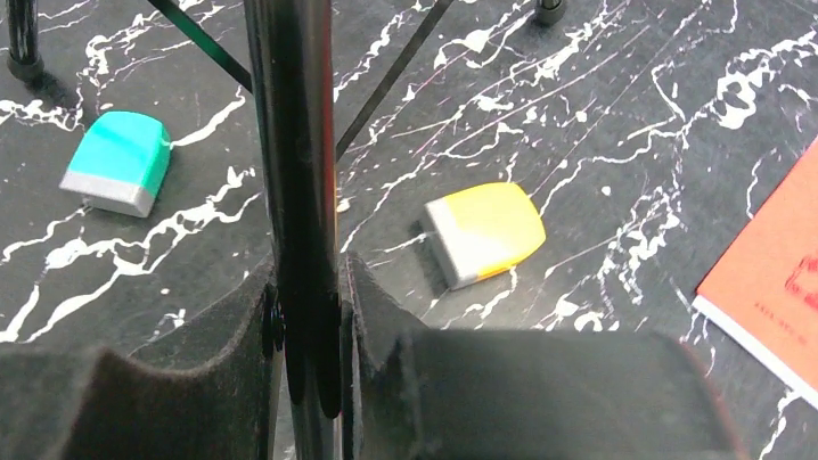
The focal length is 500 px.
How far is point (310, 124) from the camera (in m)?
0.077
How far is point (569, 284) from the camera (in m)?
0.251
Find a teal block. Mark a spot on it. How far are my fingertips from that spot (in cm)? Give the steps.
Where the fingertips would meet: at (311, 261), depth ≈ 14.9 cm
Teal block: at (121, 158), depth ≈ 25.3 cm
Ahead = object depth − fingertip depth = 25.3 − 14.9 = 10.4 cm
Right of the fingertips ≈ -10.4 cm
Down from the fingertips ≈ -4.0 cm
Distance = √(ahead² + right² + down²) = √(10.4² + (-10.4)² + (-4.0)²) = 15.2 cm
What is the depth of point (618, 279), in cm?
25.2
